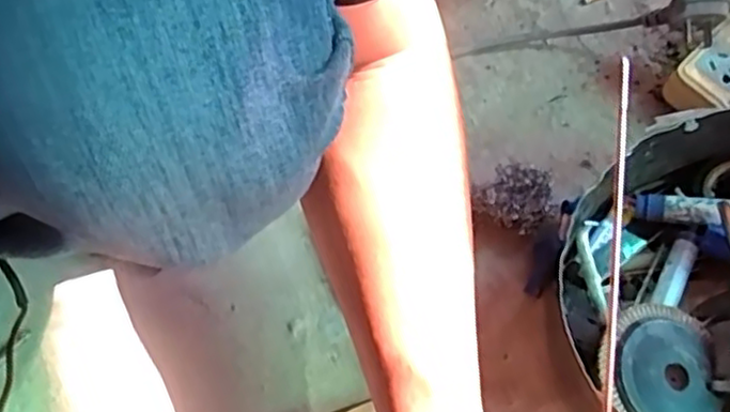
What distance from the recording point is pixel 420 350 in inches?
13.54

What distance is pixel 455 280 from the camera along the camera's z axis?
14.47 inches

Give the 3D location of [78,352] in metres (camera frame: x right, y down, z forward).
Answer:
(-0.201, 0.104, 0.531)

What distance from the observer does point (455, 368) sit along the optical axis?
35.1 centimetres

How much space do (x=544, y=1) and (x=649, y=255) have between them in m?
0.261

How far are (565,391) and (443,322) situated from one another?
153mm

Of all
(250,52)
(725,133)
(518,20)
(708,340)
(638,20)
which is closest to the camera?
(250,52)

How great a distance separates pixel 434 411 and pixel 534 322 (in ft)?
0.600

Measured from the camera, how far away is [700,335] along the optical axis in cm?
43.4

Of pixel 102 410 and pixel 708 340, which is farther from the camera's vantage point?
pixel 102 410

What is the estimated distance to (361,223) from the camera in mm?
364

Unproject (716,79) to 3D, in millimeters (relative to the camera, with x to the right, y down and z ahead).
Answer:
(259, -93, 529)

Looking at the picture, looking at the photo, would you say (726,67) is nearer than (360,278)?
No

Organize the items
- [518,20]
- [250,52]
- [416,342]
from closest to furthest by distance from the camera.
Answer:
[250,52]
[416,342]
[518,20]

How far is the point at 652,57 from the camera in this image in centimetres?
59.3

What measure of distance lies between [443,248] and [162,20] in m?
0.204

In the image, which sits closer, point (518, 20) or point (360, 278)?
point (360, 278)

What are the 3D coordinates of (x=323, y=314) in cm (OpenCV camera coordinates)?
(-2.9, 7.7, 52.1)

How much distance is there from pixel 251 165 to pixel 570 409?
12.50 inches

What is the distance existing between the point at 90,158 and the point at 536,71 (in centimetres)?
46.6

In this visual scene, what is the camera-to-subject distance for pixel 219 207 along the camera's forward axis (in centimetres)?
23.2

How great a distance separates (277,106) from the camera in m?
0.227

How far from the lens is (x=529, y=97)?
0.589m
